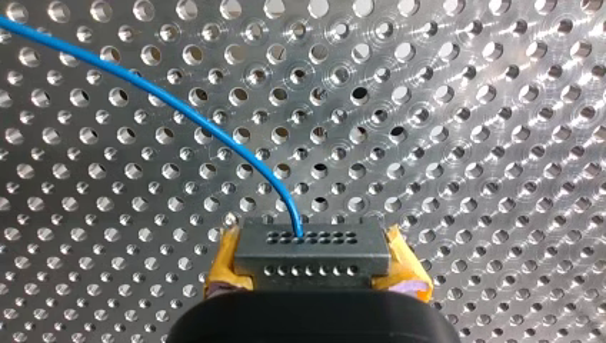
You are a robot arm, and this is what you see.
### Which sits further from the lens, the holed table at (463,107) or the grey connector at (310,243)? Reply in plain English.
Comparing the holed table at (463,107) and the grey connector at (310,243), the more distant object is the holed table.

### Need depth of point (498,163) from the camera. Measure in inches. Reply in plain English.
Measured from the camera, point (498,163) is 8.8 in away.

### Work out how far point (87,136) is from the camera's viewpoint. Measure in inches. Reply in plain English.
The camera is separated from point (87,136) by 9.0 in.

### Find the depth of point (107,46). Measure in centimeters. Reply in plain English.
The estimated depth of point (107,46) from the camera is 20.6 cm.

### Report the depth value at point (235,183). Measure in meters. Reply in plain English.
The estimated depth of point (235,183) from the camera is 0.234 m.

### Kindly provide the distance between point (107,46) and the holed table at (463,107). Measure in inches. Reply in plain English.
Measured in 3D, the distance from point (107,46) to the holed table at (463,107) is 6.9 in.

